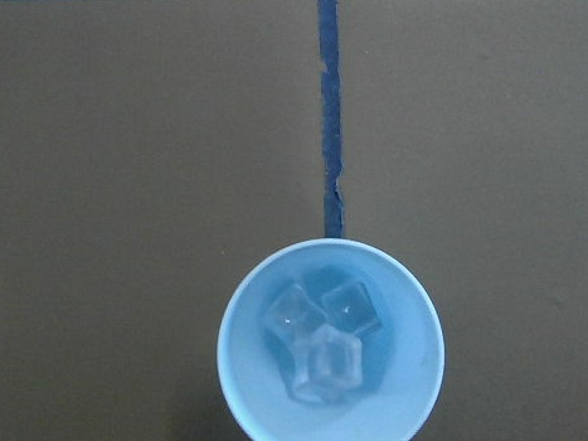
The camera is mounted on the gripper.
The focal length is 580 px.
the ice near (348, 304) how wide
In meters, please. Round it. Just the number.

0.02

